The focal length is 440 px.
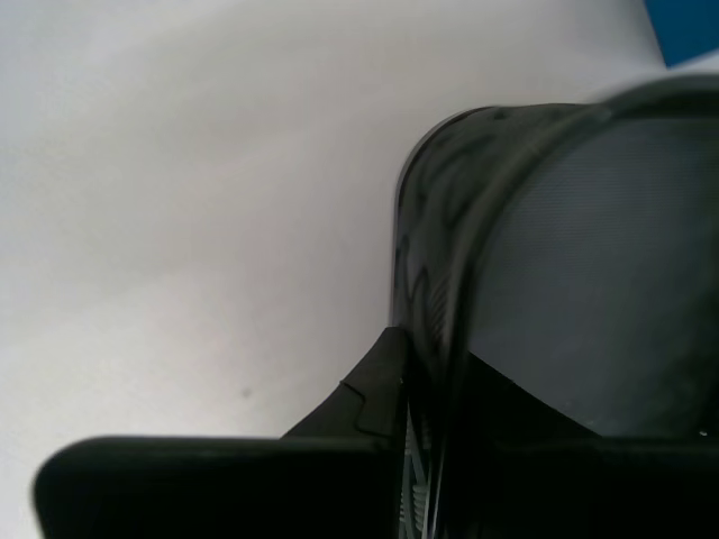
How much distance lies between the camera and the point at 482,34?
16.7 cm

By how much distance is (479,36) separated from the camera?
0.17m

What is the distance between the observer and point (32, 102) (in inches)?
5.80

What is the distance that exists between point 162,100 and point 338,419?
0.461ft

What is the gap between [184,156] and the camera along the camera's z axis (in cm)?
15.7

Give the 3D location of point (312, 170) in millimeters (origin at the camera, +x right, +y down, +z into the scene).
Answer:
(-21, -39, 164)

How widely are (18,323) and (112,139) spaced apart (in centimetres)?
7.6

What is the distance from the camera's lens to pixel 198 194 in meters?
0.16

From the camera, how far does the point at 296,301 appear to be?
17.0 cm

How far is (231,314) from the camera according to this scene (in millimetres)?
168

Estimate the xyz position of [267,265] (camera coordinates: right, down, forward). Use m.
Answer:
(-0.038, -0.003, 0.167)

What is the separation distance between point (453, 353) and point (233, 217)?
10.8cm

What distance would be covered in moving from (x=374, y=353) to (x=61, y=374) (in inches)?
5.51

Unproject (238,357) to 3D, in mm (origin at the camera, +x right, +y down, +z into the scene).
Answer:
(-50, 33, 171)

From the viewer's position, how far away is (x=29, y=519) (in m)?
0.17

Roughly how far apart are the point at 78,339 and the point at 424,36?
171mm

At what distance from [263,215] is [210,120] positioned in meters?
0.04

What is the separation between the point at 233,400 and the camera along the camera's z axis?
0.17 metres
